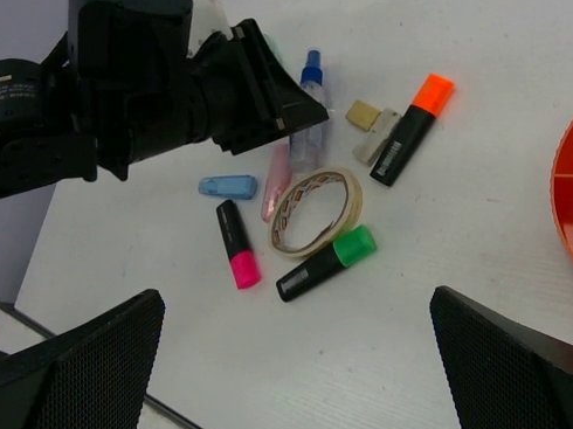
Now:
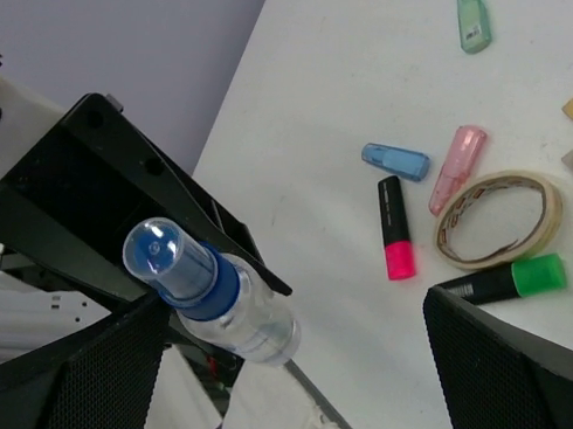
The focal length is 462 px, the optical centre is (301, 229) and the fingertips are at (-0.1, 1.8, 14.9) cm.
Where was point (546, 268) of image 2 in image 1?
[358, 238]
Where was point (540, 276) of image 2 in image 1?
[356, 245]
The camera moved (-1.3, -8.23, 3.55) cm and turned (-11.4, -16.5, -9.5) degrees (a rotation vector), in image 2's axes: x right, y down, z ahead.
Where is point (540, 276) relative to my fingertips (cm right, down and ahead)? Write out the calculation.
Same point in image 1: (356, 245)
Lens distortion: small
Corrected for the turn = (356, 245) rotated by (11.4, 16.5, 9.5) degrees = (505, 171)
Shift in y = 171 - 276 = -105 px
Pixels from centre = 171 - 229 = -58 px
Depth = (focal length * move down - pixels from centre * move ahead) / shift = (462 * (-8.23) - (-58) * 3.55) / (-105) = (-3802.26 - (-205.9)) / (-105) = -3596.36 / (-105) = 34.3 cm
Right of the camera ~ 18.0 cm
Down from the camera ~ 3.5 cm
Offset = (right, down, depth) - fingertips = (18.0, 3.5, 34.3) - (-0.1, 1.8, 14.9) = (18.1, 1.7, 19.4) cm
Between the fingers? no
